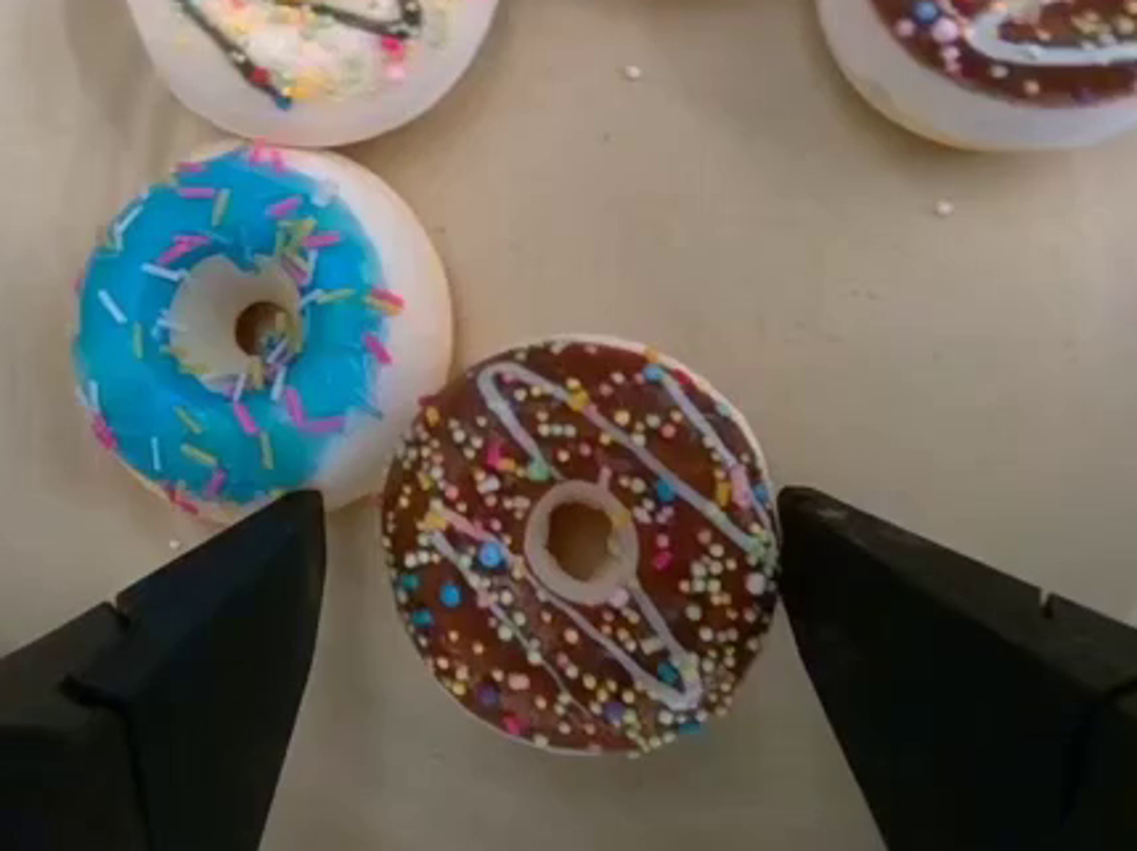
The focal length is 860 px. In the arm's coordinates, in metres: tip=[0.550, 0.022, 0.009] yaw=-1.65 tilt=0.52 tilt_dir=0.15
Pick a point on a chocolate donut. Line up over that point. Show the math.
Chocolate donut: at (579, 542)
Going straight down, the gripper lands at: (561, 522)
Offset right in the picture ≈ 0.002 m
Offset up in the picture ≈ -0.002 m
Picture right, in the arm's axes = (cos(yaw), sin(yaw)) = (cos(-1.65), sin(-1.65)) = (-0.079, -0.997)
Picture up, in the arm's axes = (-sin(yaw), cos(yaw)) = (0.997, -0.079)
Move = offset right × picture right + offset up × picture up = 0.002 × (-0.079, -0.997) + (-0.002) × (0.997, -0.079) = (-0.002, -0.002) m
Goal = tip + move = (0.550, 0.022) + (-0.002, -0.002) = (0.548, 0.020) m
Length of the move = √((-0.002)² + (-0.002)²) = 0.003 m
Already lined up (within 0.02 m)? 0.003 < 0.02, so yes
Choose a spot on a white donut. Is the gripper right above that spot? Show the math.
White donut: at (314, 1)
Going straight down, the gripper lands at: (561, 522)
Offset right in the picture ≈ -0.031 m
Offset up in the picture ≈ 0.066 m
Picture right, in the arm's axes = (cos(yaw), sin(yaw)) = (cos(-1.65), sin(-1.65)) = (-0.079, -0.997)
Picture up, in the arm's axes = (-sin(yaw), cos(yaw)) = (0.997, -0.079)
Move = offset right × picture right + offset up × picture up = -0.031 × (-0.079, -0.997) + 0.066 × (0.997, -0.079) = (0.068, 0.026) m
Goal = tip + move = (0.550, 0.022) + (0.068, 0.026) = (0.618, 0.048) m
Length of the move = √(0.068² + 0.026²) = 0.073 m
Lined up (within 0.02 m)? 0.073 ≥ 0.02, so no
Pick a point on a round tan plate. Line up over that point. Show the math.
Round tan plate: at (1103, 375)
Going straight down, the gripper lands at: (561, 522)
Offset right in the picture ≈ 0.069 m
Offset up in the picture ≈ 0.018 m
Picture right, in the arm's axes = (cos(yaw), sin(yaw)) = (cos(-1.65), sin(-1.65)) = (-0.079, -0.997)
Picture up, in the arm's axes = (-sin(yaw), cos(yaw)) = (0.997, -0.079)
Move = offset right × picture right + offset up × picture up = 0.069 × (-0.079, -0.997) + 0.018 × (0.997, -0.079) = (0.012, -0.070) m
Goal = tip + move = (0.550, 0.022) + (0.012, -0.070) = (0.562, -0.048) m
Length of the move = √(0.012² + (-0.070)²) = 0.071 m
Already lined up (within 0.02 m)? 0.071 ≥ 0.02, so no
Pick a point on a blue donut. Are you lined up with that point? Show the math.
Blue donut: at (258, 327)
Going straight down, the gripper lands at: (561, 522)
Offset right in the picture ≈ -0.039 m
Offset up in the picture ≈ 0.025 m
Picture right, in the arm's axes = (cos(yaw), sin(yaw)) = (cos(-1.65), sin(-1.65)) = (-0.079, -0.997)
Picture up, in the arm's axes = (-sin(yaw), cos(yaw)) = (0.997, -0.079)
Move = offset right × picture right + offset up × picture up = -0.039 × (-0.079, -0.997) + 0.025 × (0.997, -0.079) = (0.028, 0.037) m
Goal = tip + move = (0.550, 0.022) + (0.028, 0.037) = (0.578, 0.059) m
Length of the move = √(0.028² + 0.037²) = 0.046 m
Lined up (within 0.02 m)? 0.046 ≥ 0.02, so no
